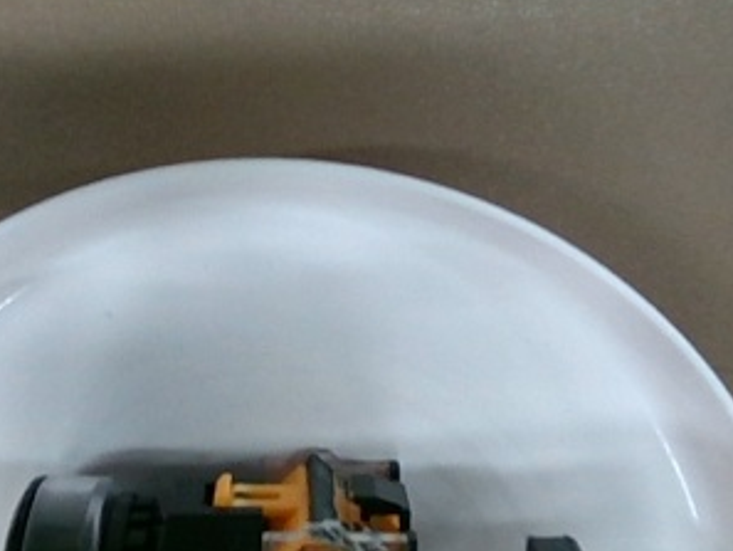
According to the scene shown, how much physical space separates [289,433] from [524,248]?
55mm

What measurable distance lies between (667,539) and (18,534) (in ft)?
0.38

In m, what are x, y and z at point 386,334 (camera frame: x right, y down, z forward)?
(0.003, 0.010, 0.170)

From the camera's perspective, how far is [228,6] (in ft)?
0.52

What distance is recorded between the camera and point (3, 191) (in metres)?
0.17

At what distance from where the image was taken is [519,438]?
0.18 metres

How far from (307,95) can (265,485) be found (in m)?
0.07

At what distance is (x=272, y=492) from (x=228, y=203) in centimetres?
5.1

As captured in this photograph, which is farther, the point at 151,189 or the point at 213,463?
the point at 213,463

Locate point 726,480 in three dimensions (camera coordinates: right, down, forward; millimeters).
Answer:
(63, 36, 174)

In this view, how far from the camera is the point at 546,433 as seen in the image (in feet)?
0.58

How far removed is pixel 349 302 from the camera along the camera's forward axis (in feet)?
0.55

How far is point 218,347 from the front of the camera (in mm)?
171

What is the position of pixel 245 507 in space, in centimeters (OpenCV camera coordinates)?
(-2.0, 3.9, 16.2)

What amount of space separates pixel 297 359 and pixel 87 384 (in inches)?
1.50

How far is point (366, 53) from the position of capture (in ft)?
0.53

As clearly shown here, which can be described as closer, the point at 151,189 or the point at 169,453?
the point at 151,189

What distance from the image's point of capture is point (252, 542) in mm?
157

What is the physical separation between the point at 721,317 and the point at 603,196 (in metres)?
0.03

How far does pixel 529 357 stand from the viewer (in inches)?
6.72

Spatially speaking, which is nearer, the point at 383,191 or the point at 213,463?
the point at 383,191
